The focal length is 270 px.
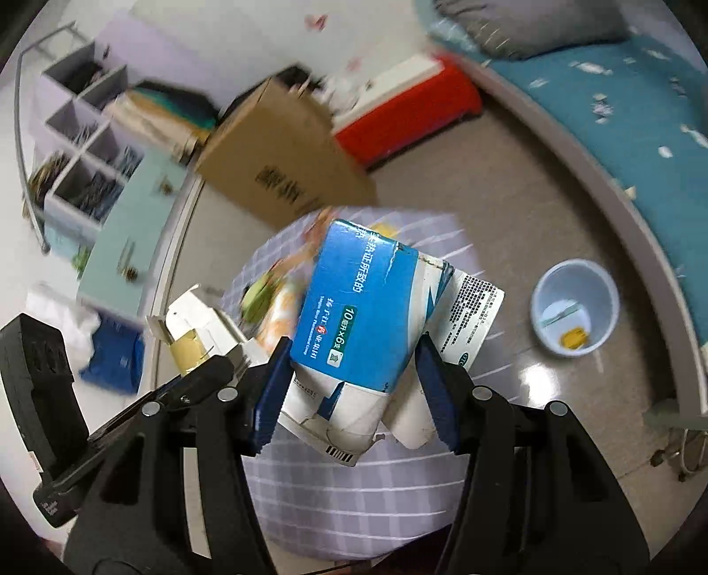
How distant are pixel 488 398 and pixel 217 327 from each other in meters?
0.149

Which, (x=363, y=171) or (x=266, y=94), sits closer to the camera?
(x=266, y=94)

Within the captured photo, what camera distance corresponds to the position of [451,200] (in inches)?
45.90

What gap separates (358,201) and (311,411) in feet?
3.958

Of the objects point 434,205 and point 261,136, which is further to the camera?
point 434,205

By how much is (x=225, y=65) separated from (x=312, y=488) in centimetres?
178.5

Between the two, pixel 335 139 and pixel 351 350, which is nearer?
pixel 351 350

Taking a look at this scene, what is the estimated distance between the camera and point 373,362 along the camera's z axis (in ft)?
0.336

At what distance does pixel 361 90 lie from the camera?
1301 millimetres

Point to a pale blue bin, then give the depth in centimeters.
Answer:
(575, 309), 67.6 centimeters

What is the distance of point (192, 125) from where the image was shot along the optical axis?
964 millimetres

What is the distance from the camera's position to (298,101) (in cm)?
103.4

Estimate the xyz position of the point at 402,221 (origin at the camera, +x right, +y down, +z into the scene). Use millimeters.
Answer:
(63, -67, 355)

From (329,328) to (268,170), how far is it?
1.066m

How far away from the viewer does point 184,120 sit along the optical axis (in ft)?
3.074

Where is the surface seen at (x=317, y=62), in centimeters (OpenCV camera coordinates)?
(-21.6, -118.3, 118.9)

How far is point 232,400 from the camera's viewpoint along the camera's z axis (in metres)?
0.072

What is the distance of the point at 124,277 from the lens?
66.8 centimetres
